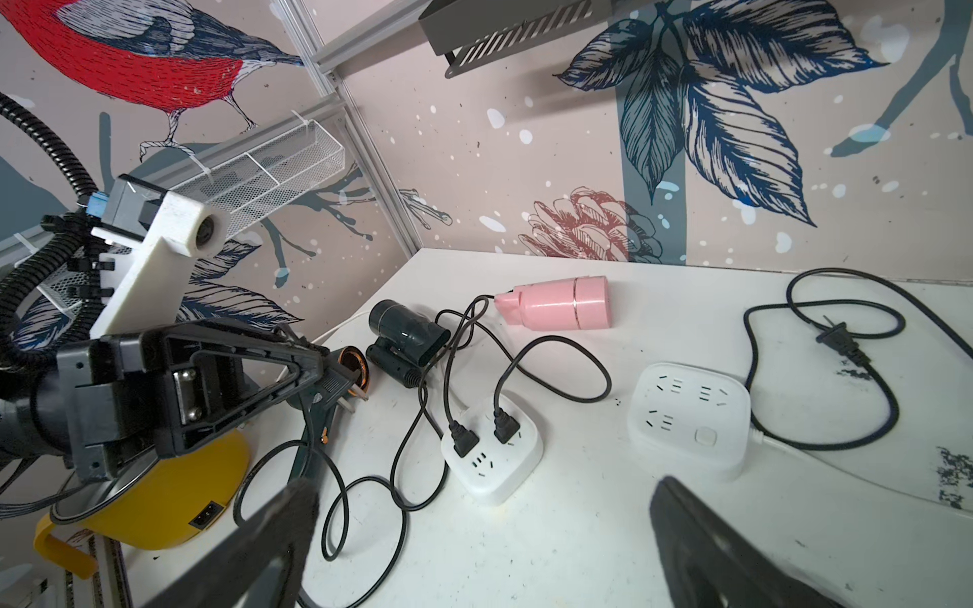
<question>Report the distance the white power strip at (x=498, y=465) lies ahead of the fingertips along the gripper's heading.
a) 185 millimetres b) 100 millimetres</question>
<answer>a)</answer>
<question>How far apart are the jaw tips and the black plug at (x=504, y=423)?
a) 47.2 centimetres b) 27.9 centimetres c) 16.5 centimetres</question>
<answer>b)</answer>
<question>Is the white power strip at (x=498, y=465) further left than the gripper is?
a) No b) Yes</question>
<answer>a)</answer>
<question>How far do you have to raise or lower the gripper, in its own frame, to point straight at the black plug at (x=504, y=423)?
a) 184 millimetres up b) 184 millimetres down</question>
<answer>b)</answer>
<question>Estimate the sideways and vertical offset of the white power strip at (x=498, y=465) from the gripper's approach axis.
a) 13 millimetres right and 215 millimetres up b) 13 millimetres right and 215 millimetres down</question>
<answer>b)</answer>
